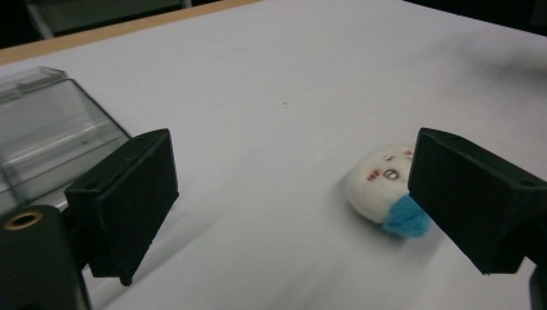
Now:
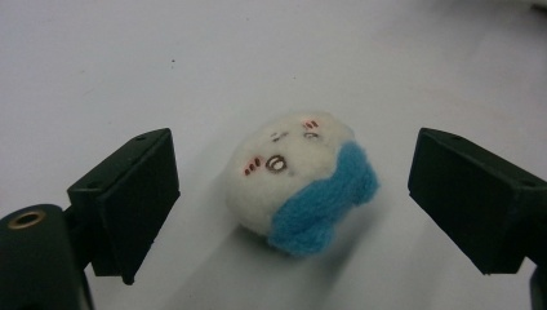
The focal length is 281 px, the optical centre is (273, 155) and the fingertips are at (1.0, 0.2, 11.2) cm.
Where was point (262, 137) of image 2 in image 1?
[376, 158]
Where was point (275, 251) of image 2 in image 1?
[386, 232]
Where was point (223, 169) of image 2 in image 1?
[343, 177]
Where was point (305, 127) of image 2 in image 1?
[406, 154]
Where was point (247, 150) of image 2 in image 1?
[367, 165]
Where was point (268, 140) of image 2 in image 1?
[382, 159]
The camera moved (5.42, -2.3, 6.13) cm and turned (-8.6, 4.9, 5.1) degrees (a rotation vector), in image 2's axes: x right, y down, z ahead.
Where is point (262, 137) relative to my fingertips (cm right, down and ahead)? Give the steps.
In image 1: (376, 158)
Lens distortion: small
With the camera's turn undone = (376, 158) rotated by (8.6, -4.9, -5.1) degrees = (349, 108)
Parallax in x = 349 - 262 = 87 px
Pixels from centre = 349 - 273 = 76 px
Depth = (focal length * move right - pixels from centre * move ahead) / parallax = (281 * 5.42 - 76 * 6.13) / 87 = (1523.02 - 465.88) / 87 = 1057.14 / 87 = 12.2 cm
Right of the camera = (x - centre x) * depth / focal length = (262 - 273) * 12.2 / 281 = -0.5 cm
Down from the camera = (y - centre y) * depth / focal length = (137 - 155) * 12.2 / 281 = -0.8 cm
Offset = (right, down, depth) - fingertips = (-0.5, -0.8, 12.2) - (1.0, 0.2, 11.2) = (-1.5, -1.0, 1.0) cm
Is that point where the fingertips would close? maybe
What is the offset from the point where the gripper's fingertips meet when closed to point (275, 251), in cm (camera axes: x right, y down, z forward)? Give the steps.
In image 1: (386, 232)
Lens distortion: small
With the camera's turn undone = (386, 232) rotated by (8.6, -4.9, -5.1) degrees = (361, 178)
Parallax in x = 361 - 275 = 86 px
Pixels from centre = 361 - 273 = 88 px
Depth = (focal length * move right - pixels from centre * move ahead) / parallax = (281 * 5.42 - 88 * 6.13) / 86 = (1523.02 - 539.44) / 86 = 983.58 / 86 = 11.4 cm
Right of the camera = (x - centre x) * depth / focal length = (275 - 273) * 11.4 / 281 = 0.1 cm
Down from the camera = (y - centre y) * depth / focal length = (251 - 155) * 11.4 / 281 = 3.9 cm
Offset = (right, down, depth) - fingertips = (0.1, 3.9, 11.4) - (1.0, 0.2, 11.2) = (-0.9, 3.7, 0.2) cm
Is that point where the fingertips would close? no
